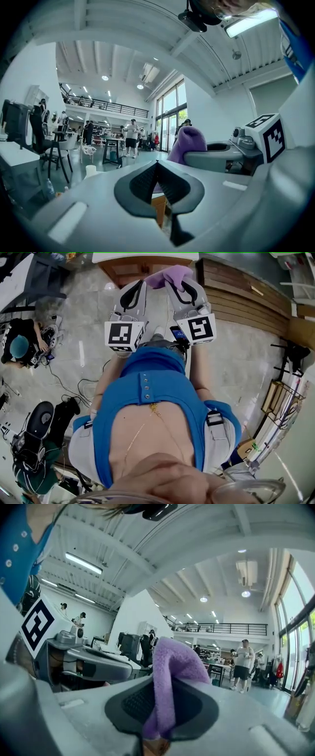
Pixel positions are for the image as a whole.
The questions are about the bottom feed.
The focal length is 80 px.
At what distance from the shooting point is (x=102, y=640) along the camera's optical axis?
3273mm

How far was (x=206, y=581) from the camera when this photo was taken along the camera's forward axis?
15.898 ft

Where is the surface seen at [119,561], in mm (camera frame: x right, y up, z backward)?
(-1017, 1780, -1814)

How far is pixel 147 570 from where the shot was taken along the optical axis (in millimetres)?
1769

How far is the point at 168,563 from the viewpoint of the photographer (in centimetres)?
156.8

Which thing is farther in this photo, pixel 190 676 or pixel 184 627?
pixel 184 627

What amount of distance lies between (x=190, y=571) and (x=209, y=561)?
1401 mm

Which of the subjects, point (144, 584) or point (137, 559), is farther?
point (144, 584)

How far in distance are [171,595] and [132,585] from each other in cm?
520.0

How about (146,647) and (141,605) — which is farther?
(141,605)

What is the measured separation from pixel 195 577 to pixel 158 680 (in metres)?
6.580

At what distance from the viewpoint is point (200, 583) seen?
17.143 feet

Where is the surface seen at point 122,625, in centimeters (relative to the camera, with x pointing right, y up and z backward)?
(-131.9, 16.3, -309.7)

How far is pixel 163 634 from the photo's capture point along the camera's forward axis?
5.235m

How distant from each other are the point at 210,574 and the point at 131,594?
4912 mm

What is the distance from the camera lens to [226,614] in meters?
5.107

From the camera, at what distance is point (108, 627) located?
16.918 ft
